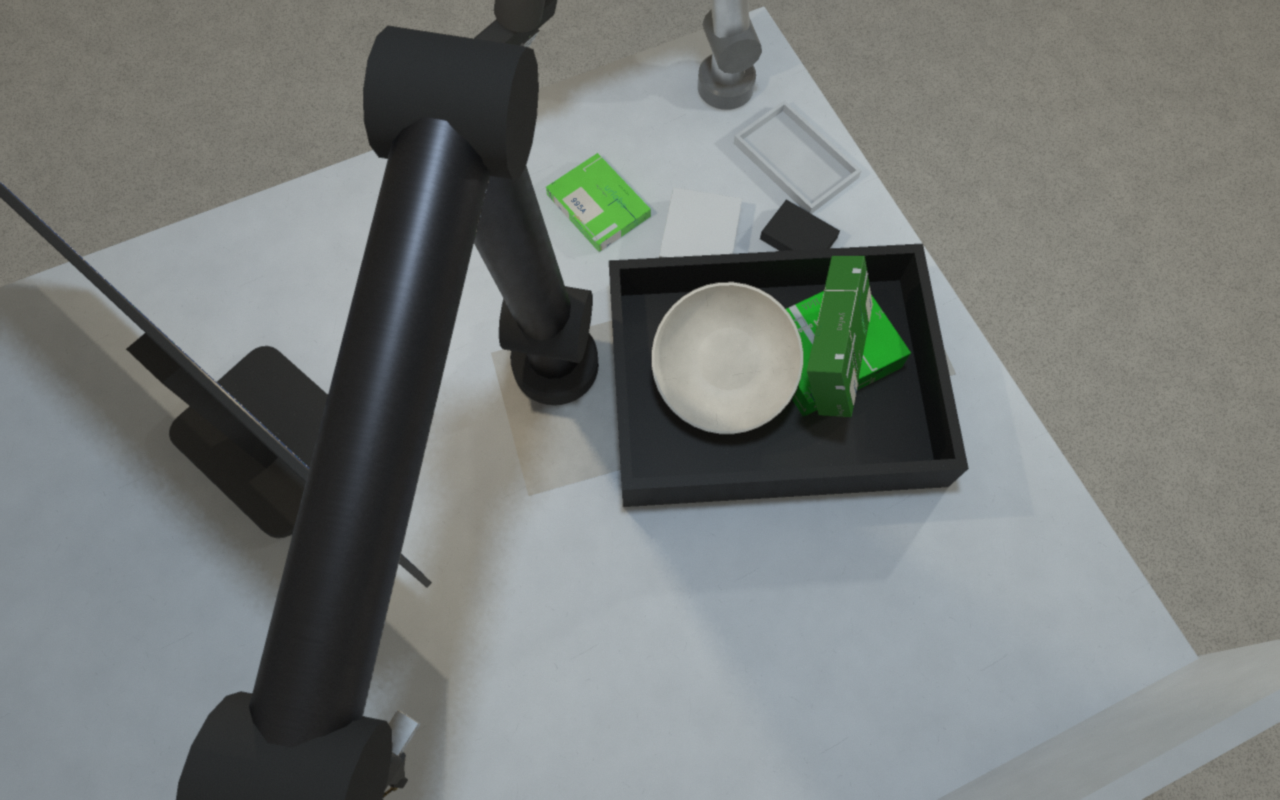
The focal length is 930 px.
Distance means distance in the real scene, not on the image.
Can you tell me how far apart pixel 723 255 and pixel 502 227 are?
0.494m

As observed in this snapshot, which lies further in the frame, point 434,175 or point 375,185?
point 375,185

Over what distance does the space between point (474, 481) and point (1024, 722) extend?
0.692 m

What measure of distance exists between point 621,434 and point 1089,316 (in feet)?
4.960

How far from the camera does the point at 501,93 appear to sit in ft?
1.855

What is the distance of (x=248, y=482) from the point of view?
1.130 metres

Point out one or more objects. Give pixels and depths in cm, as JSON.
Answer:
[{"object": "monitor", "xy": [247, 382], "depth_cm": 117.9}]

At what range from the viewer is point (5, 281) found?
7.109ft

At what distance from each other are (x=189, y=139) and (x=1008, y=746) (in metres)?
2.248

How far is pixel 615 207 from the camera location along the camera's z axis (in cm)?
126.4

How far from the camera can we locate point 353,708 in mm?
537

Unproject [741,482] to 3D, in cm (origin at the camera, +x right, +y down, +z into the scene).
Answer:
(11.6, 9.4, 106.4)

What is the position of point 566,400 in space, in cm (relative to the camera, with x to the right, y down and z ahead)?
(-9.2, 0.1, 116.6)

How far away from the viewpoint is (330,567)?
20.89 inches

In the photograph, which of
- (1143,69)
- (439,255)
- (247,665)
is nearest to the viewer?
(439,255)

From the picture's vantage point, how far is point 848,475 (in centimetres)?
106.8

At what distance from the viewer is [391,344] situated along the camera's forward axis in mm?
551

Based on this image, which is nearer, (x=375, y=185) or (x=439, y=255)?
(x=439, y=255)
